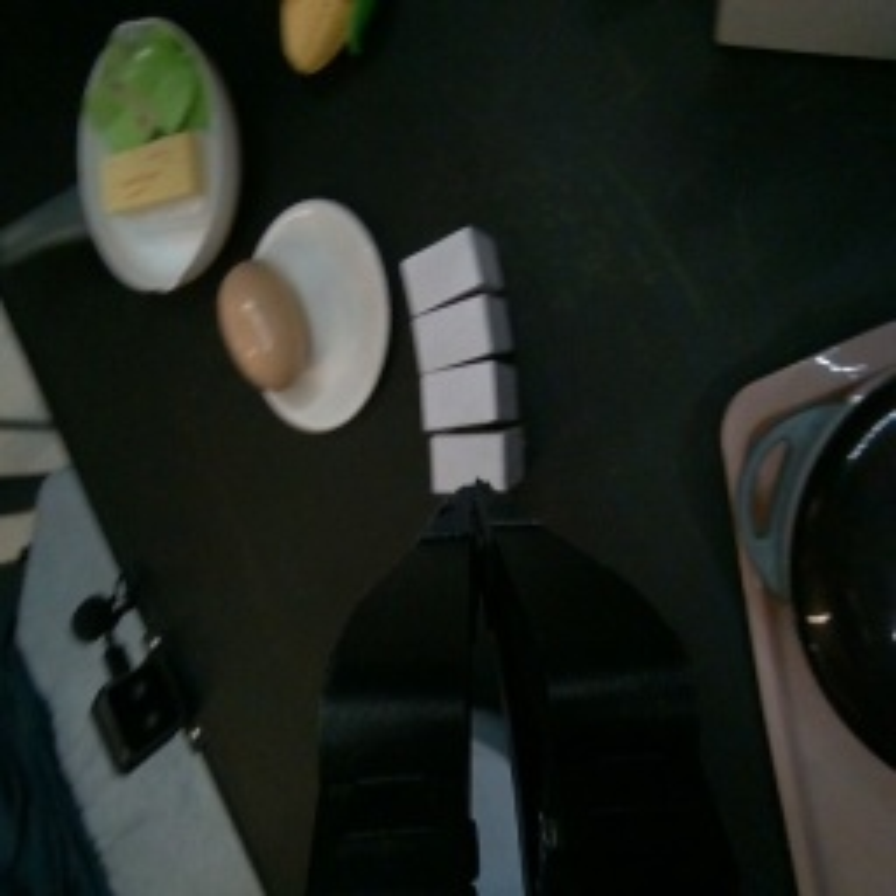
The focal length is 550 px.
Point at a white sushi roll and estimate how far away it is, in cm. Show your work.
Location: (460, 334)
Edges: (413, 342), (508, 321)
Apparent size = √((508 - 413)² + (342 - 321)²) = 97 px
Physical size ≈ 5.0 cm
Distance = focal length · physical size / apparent size = 550 · 5.0 / 97 = 28.4 cm
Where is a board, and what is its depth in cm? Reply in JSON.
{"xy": [768, 638], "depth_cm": 25.0}
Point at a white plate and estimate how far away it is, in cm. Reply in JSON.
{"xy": [334, 253], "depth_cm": 33.2}
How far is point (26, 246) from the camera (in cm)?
39.9
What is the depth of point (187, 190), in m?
0.33
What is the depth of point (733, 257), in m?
0.26
